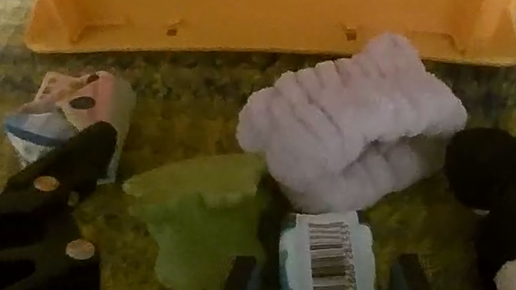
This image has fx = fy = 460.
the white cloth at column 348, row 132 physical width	7 cm
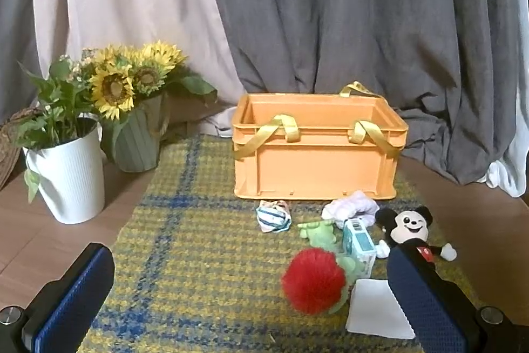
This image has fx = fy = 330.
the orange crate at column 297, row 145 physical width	28 cm
